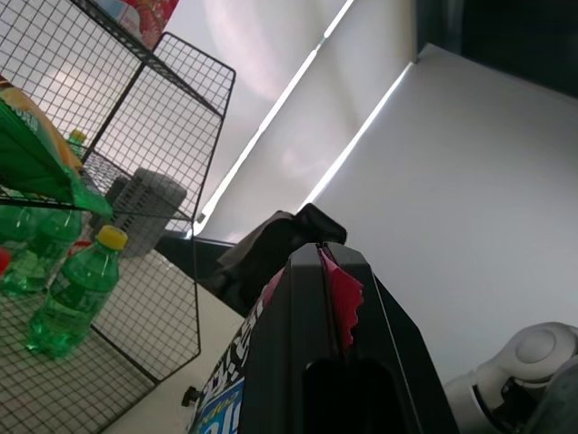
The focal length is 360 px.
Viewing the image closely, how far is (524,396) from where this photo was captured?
30.3 cm

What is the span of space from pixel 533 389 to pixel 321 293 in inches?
12.91

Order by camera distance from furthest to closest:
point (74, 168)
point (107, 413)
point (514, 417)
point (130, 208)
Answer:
point (130, 208)
point (107, 413)
point (514, 417)
point (74, 168)

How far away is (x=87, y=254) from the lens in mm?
385

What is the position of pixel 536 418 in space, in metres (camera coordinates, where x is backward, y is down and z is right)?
(-0.267, 0.155, 0.190)

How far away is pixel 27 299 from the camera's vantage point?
448 mm

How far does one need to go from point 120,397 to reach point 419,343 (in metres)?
0.443

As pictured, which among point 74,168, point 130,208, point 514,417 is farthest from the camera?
point 130,208

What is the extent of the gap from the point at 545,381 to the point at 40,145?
1.301ft

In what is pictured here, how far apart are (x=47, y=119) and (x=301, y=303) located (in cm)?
22.6

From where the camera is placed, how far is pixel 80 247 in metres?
0.402

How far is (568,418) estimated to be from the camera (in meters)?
0.239

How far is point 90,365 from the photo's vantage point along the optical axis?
418mm

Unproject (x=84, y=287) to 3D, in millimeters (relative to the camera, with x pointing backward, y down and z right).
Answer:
(-376, 76, -219)

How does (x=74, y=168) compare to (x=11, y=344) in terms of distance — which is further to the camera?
(x=11, y=344)

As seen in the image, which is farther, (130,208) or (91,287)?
(130,208)

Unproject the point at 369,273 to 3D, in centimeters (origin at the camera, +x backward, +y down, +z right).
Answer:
(-7.6, 1.2, 1.7)

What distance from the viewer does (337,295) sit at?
0.071 meters

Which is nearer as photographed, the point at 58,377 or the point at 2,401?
the point at 2,401

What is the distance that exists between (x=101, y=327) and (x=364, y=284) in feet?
1.703

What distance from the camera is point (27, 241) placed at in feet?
1.298

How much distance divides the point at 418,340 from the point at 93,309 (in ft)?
1.357

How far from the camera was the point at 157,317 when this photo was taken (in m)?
0.601
